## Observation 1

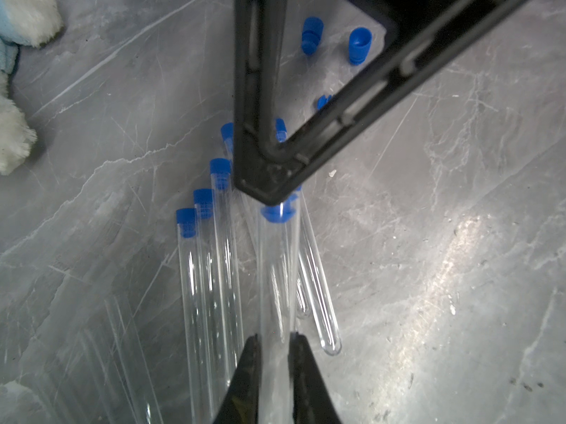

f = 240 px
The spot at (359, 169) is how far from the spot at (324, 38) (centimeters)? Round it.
Approximately 11 cm.
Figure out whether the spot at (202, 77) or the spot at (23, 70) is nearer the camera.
The spot at (202, 77) is nearer the lens.
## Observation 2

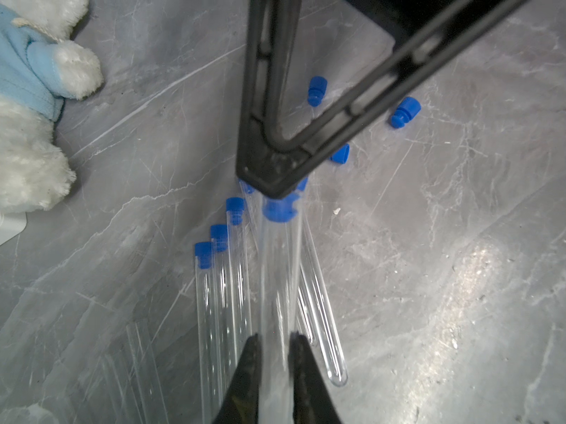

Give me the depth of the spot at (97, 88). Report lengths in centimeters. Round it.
It's roughly 28 cm from the lens.
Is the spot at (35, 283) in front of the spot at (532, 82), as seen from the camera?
Nope.
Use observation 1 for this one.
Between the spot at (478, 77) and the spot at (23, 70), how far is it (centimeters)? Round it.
Approximately 42 cm.
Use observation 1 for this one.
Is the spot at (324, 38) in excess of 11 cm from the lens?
Yep.
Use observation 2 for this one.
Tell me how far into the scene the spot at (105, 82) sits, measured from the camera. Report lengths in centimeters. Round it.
I'd say 28 cm.
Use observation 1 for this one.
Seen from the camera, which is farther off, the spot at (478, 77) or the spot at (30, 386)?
The farther one is the spot at (30, 386).
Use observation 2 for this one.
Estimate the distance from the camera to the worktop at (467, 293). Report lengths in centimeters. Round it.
I'd say 16 cm.
